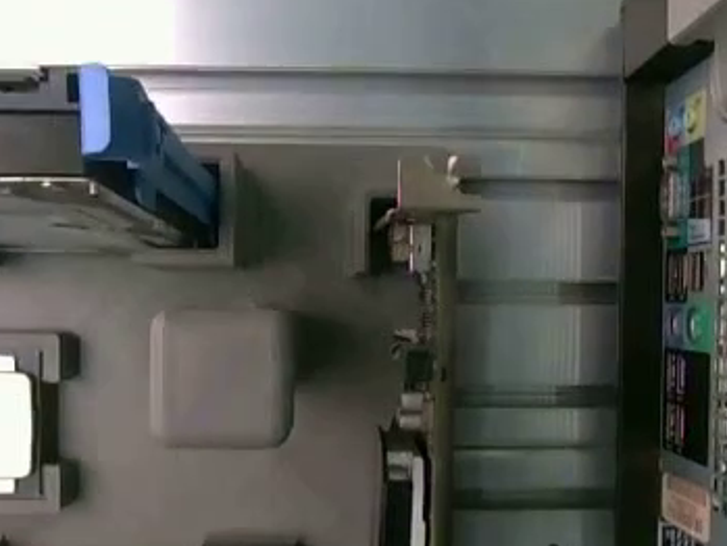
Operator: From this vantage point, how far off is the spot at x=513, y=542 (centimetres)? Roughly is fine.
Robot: 31
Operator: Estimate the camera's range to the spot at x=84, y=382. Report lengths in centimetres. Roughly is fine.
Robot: 30
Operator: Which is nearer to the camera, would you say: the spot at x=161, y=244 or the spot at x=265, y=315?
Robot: spot at x=265, y=315
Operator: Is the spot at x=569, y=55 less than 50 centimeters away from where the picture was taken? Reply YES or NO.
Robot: YES
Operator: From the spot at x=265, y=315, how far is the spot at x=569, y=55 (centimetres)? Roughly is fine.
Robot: 20
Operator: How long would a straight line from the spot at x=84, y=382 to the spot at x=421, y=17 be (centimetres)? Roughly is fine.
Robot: 19
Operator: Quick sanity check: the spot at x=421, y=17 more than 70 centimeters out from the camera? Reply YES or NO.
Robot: NO
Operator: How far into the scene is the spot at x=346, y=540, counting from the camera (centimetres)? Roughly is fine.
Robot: 30
